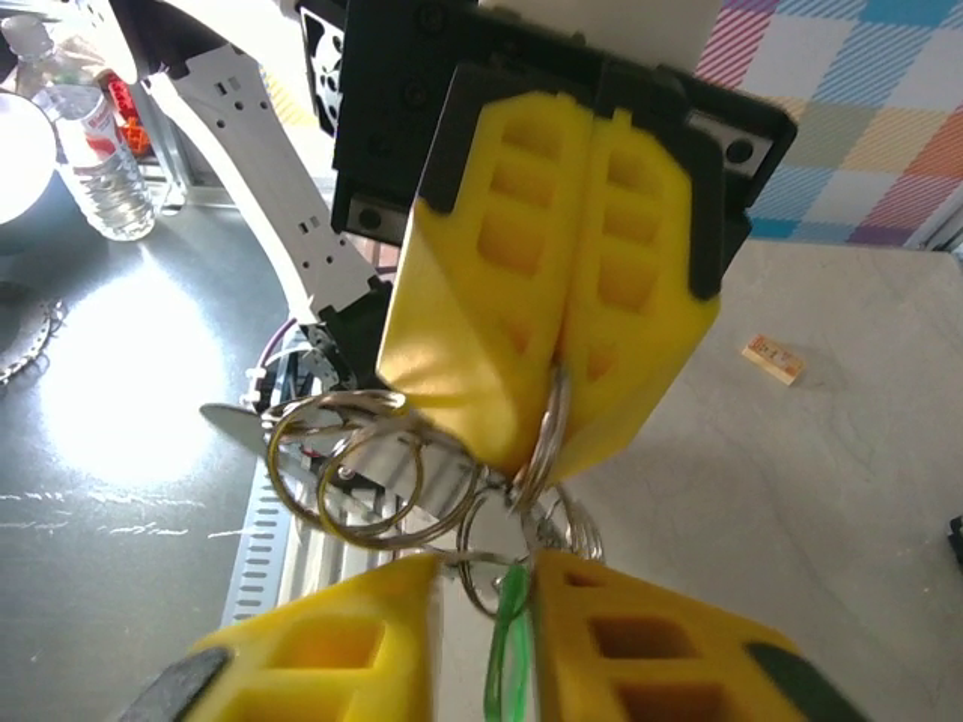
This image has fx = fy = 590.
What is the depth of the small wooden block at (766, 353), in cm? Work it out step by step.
Actual size ≈ 6.2 cm
Endpoints: (749, 341), (799, 375)
Size in the image = sqrt((799 - 749)^2 + (375 - 341)^2) = 60 px
Depth = focal length * actual size / size in the image = 590 * 6.2 / 60 = 61.0 cm
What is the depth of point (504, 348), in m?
0.080
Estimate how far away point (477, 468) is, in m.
0.090
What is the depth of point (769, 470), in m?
0.581
